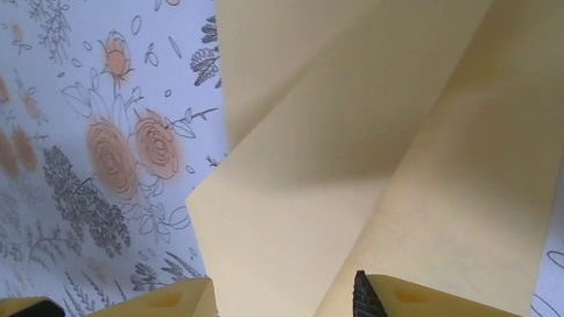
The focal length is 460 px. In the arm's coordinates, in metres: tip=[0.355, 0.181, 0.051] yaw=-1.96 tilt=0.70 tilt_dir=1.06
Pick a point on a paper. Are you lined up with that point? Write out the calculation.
Paper: pixel (297, 188)
Spot straight below the gripper: (368, 225)
Offset right in the image ≈ -0.021 m
Offset up in the image ≈ 0.006 m
Image right, in the arm's axes = (cos(yaw), sin(yaw)) = (cos(-1.96), sin(-1.96)) = (-0.379, -0.925)
Image up, in the arm's axes = (-sin(yaw), cos(yaw)) = (0.925, -0.379)
Move = offset right · image right + offset up · image up = -0.021 · (-0.379, -0.925) + 0.006 · (0.925, -0.379) = (0.014, 0.017) m
New position = tip + move = (0.355, 0.181) + (0.014, 0.017) = (0.369, 0.198) m
Distance to move = √(0.014² + 0.017²) = 0.022 m
Lined up (within 0.02 m)? 0.022 ≥ 0.02, so no
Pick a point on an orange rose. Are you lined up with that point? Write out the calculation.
Orange rose: pixel (155, 138)
Spot straight below the gripper: (368, 225)
Offset right in the image ≈ -0.098 m
Offset up in the image ≈ -0.003 m
Image right, in the arm's axes = (cos(yaw), sin(yaw)) = (cos(-1.96), sin(-1.96)) = (-0.379, -0.925)
Image up, in the arm's axes = (-sin(yaw), cos(yaw)) = (0.925, -0.379)
Move = offset right · image right + offset up · image up = -0.098 · (-0.379, -0.925) + (-0.003) · (0.925, -0.379) = (0.034, 0.092) m
New position = tip + move = (0.355, 0.181) + (0.034, 0.092) = (0.389, 0.273) m
Distance to move = √(0.034² + 0.092²) = 0.098 m
Lined up (within 0.02 m)? 0.098 ≥ 0.02, so no
